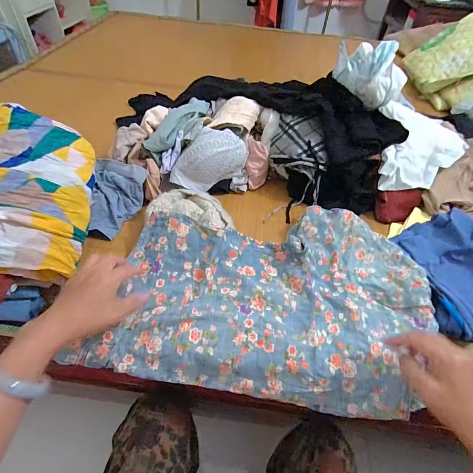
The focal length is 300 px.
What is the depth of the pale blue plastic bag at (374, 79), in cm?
65.7
